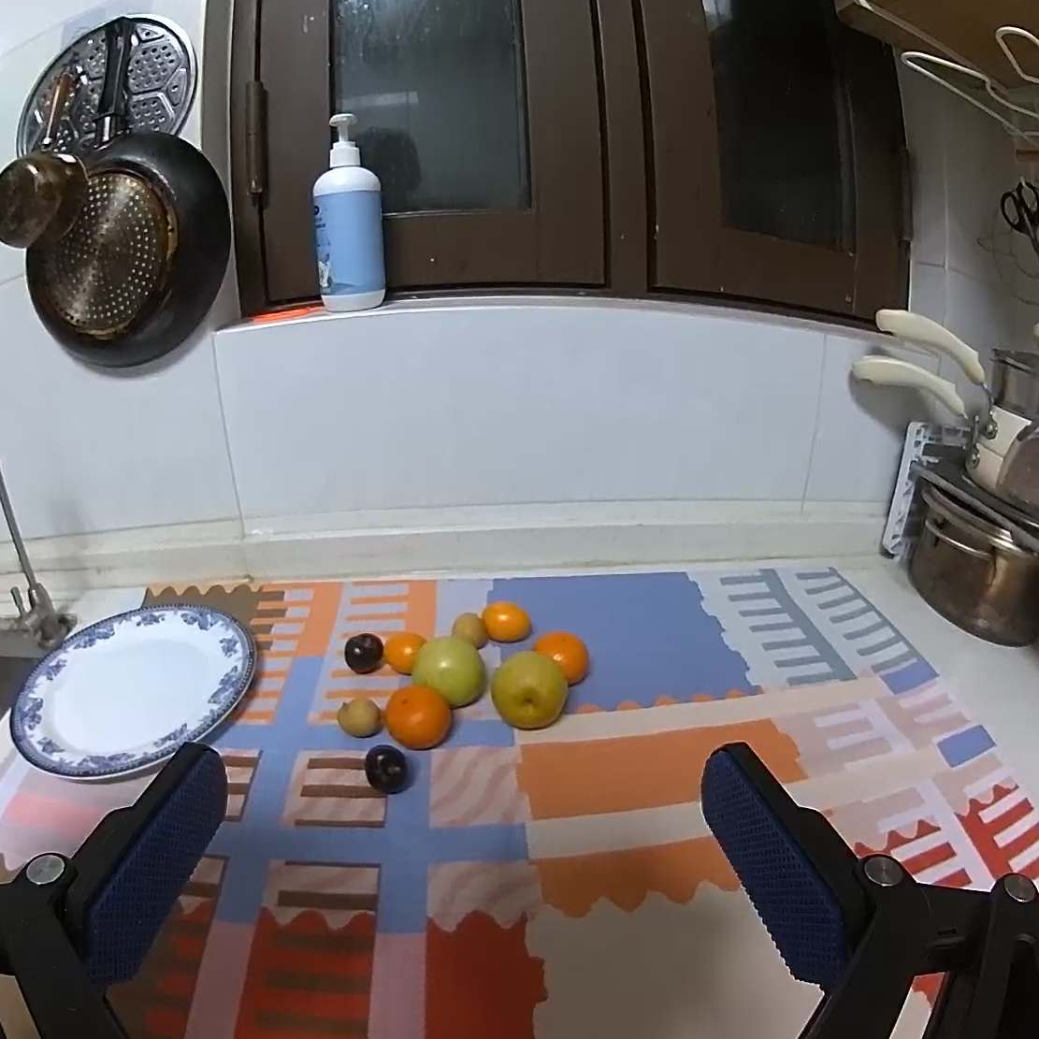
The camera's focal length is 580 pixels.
the soap bottle at (x=344, y=198) → the blue-and-white plate at (x=141, y=684) length: 437 millimetres
camera-to-big orange at (x=417, y=717) distance: 342 millimetres
gripper opening for the fruit at (x=531, y=688): 47 millimetres
